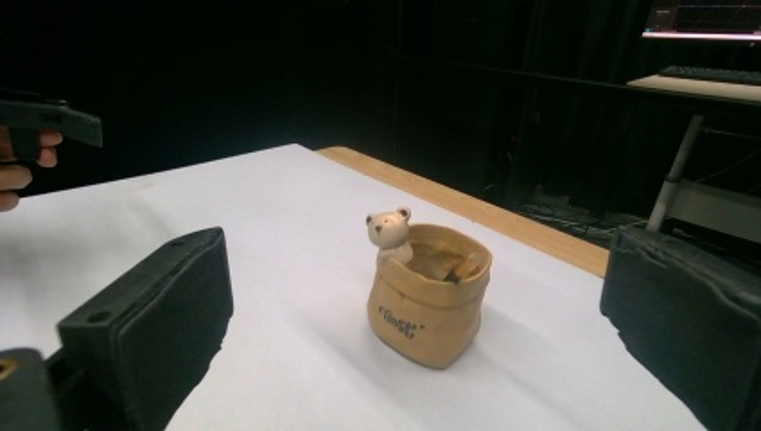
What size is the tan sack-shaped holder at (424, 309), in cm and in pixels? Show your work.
Actual size ≈ 9.9 cm
Edges: (412, 360), (445, 228)
Size in the image = √((445 - 412)² + (360 - 228)²) = 136 px
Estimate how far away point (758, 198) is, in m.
1.331
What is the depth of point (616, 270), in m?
0.081
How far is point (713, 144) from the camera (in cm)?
149.1
